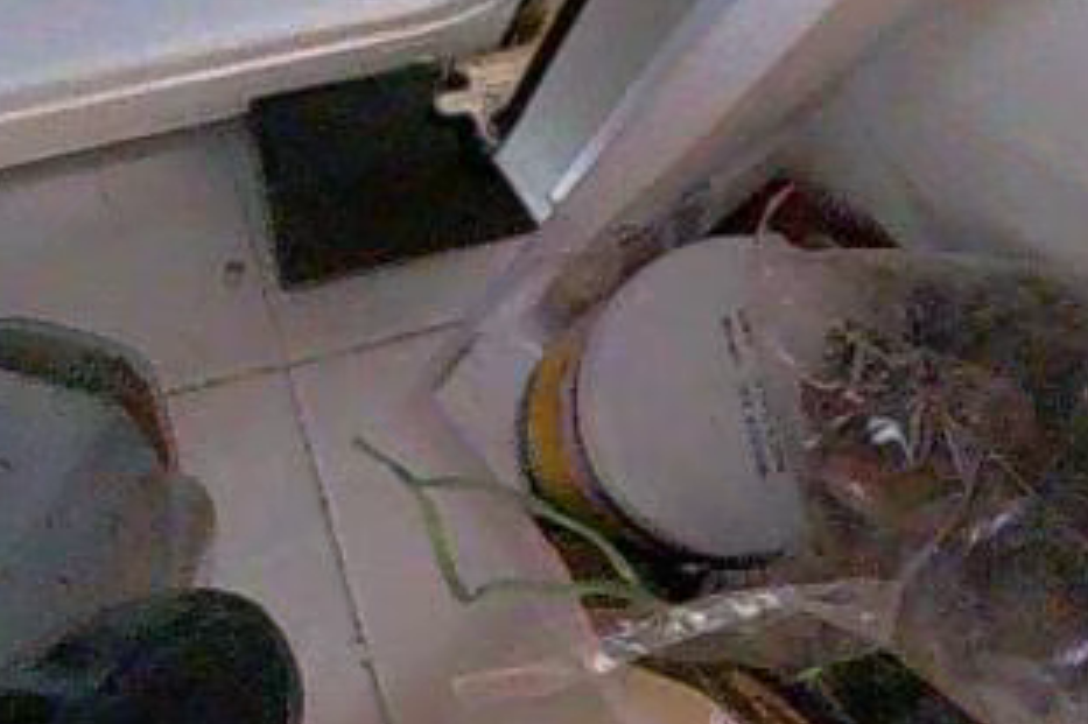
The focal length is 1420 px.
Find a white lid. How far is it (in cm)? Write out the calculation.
Pixel: (687, 424)
Opposite edges: (676, 255), (692, 551)
Size in the image = √((692 − 676)² + (551 − 255)²) = 296 px
Real size ≈ 7.5 cm
Depth = focal length × real size / size in the image = 1420 × 7.5 / 296 = 36.0 cm
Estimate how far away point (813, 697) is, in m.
0.349
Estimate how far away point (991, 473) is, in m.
0.303
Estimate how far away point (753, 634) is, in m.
0.350
